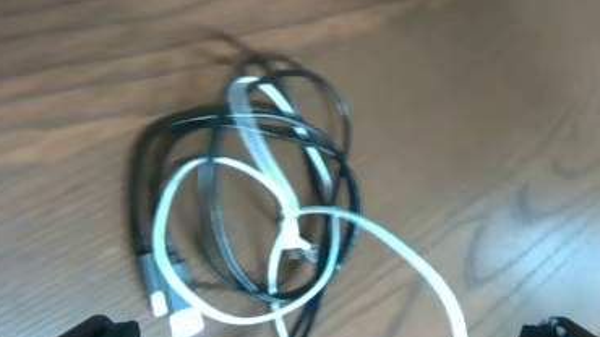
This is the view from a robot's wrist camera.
(1) Is the spot at pixel column 44, row 42 or is the spot at pixel column 484, row 164 the farther one from the camera? Answer in a sentence.
Solution: That's the spot at pixel column 484, row 164.
(2) Depth to the spot at pixel column 158, row 245, please. No need to be exact. Tell me briefly.
Solution: 29 cm from the camera.
(3) the spot at pixel column 485, row 26 further than 69 cm from cam
Solution: Nope
(4) In this picture, how far from the camera is the spot at pixel column 375, row 251? No need to be exact. Tell me briefly.
Solution: Looks like 37 cm.
(5) Need to know if the spot at pixel column 315, row 190 is further from the camera than the spot at pixel column 72, row 292.
Solution: Yep
